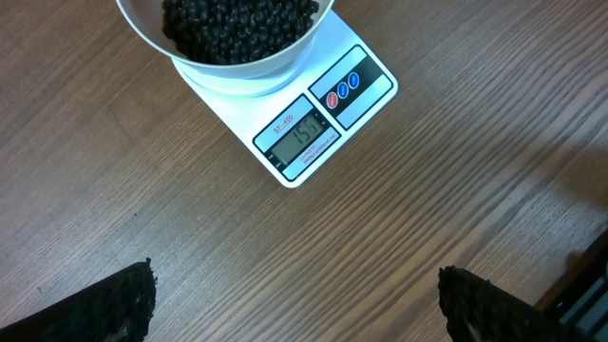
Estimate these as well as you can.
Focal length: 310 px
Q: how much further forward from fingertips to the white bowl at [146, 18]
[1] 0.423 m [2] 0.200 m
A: [2]
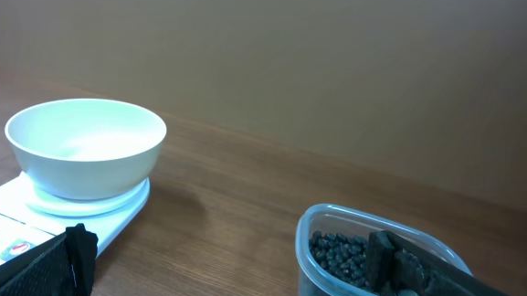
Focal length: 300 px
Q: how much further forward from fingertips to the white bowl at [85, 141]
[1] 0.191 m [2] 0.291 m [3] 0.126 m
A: [2]
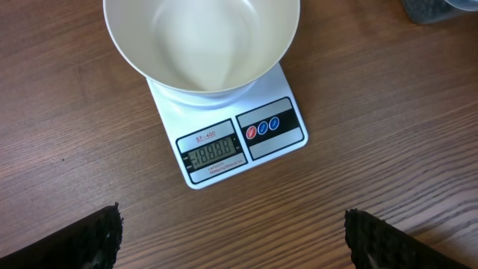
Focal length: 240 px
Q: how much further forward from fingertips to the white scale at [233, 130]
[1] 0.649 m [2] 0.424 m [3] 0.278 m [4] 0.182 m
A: [4]
